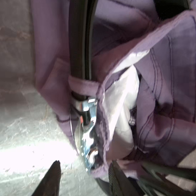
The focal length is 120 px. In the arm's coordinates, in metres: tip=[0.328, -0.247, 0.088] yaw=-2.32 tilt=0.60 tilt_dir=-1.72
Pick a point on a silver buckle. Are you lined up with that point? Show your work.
Silver buckle: pixel (87, 110)
Where the gripper would land if lowered vertically: (57, 131)
Offset right in the picture ≈ 0.012 m
Offset up in the picture ≈ 0.037 m
Picture right, in the arm's axes = (cos(yaw), sin(yaw)) = (cos(-2.32), sin(-2.32)) = (-0.681, -0.732)
Picture up, in the arm's axes = (-sin(yaw), cos(yaw)) = (0.732, -0.681)
Move = offset right * picture right + offset up * picture up = 0.012 * (-0.681, -0.732) + 0.037 * (0.732, -0.681) = (0.019, -0.034) m
Goal = tip + move = (0.328, -0.247) + (0.019, -0.034) = (0.347, -0.281) m
Length of the move = sqrt(0.019^2 + (-0.034)^2) = 0.039 m
Lined up (within 0.02 m)? 0.039 >= 0.02, so no
